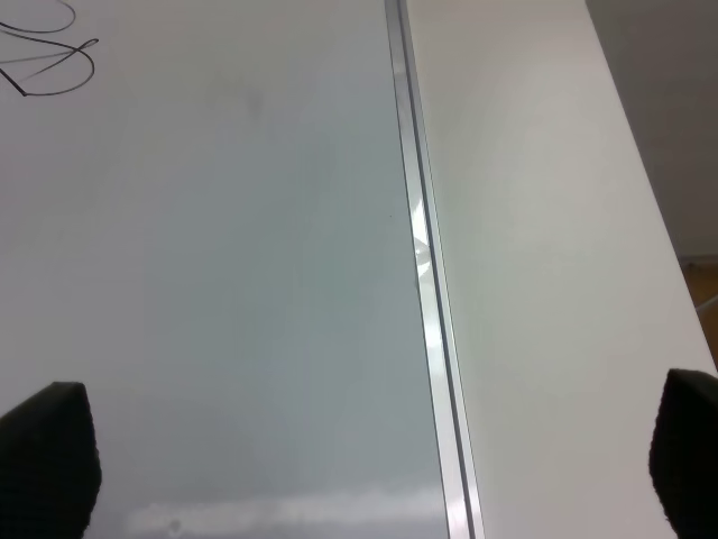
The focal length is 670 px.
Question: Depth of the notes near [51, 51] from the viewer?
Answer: 53 cm.

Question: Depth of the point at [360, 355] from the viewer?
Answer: 39 cm.

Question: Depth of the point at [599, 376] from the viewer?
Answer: 39 cm.

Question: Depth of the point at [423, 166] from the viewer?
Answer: 47 cm.

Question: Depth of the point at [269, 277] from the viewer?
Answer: 42 cm.

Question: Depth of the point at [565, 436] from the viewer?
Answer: 37 cm.

